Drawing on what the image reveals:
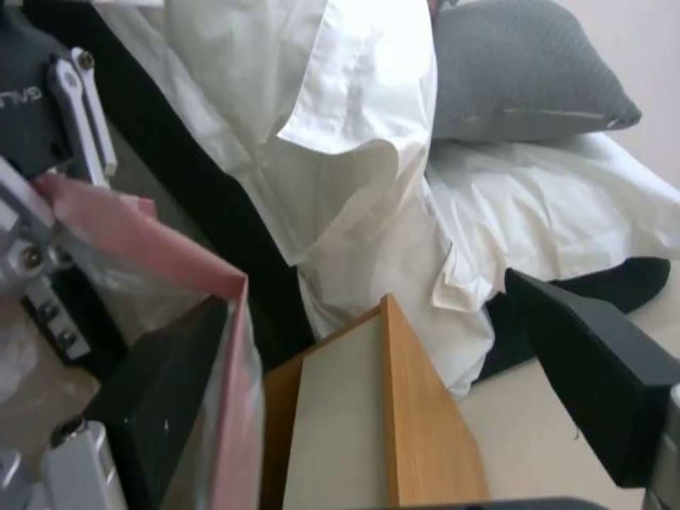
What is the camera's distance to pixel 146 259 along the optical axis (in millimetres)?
116

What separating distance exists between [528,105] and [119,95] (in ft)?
2.000

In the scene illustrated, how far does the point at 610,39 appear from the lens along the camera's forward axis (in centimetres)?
79.0

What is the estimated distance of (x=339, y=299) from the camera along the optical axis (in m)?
0.562

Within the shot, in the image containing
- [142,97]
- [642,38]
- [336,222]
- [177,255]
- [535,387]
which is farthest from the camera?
[642,38]

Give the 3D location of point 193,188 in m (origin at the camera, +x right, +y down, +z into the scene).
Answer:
(-0.227, -0.079, 0.533)

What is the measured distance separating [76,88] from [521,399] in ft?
2.345

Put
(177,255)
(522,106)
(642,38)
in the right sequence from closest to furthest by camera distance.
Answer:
1. (177,255)
2. (522,106)
3. (642,38)

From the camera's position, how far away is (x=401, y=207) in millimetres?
369

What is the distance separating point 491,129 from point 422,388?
1.166 ft

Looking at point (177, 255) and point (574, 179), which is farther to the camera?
point (574, 179)

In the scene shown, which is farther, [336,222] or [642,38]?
[642,38]

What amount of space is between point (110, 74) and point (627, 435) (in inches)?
22.58

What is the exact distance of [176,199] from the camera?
544 mm

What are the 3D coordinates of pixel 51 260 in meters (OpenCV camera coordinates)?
(-0.099, 0.001, 0.117)

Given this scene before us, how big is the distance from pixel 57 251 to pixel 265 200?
1.134 ft

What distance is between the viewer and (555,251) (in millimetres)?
583

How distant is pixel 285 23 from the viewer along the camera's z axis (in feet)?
1.244

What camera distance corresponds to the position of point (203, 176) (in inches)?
20.48

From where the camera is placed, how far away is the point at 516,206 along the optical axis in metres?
0.588

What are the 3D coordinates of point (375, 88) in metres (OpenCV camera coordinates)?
(0.032, -0.115, 0.313)

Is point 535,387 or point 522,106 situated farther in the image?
point 535,387

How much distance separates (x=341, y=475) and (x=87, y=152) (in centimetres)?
32.2
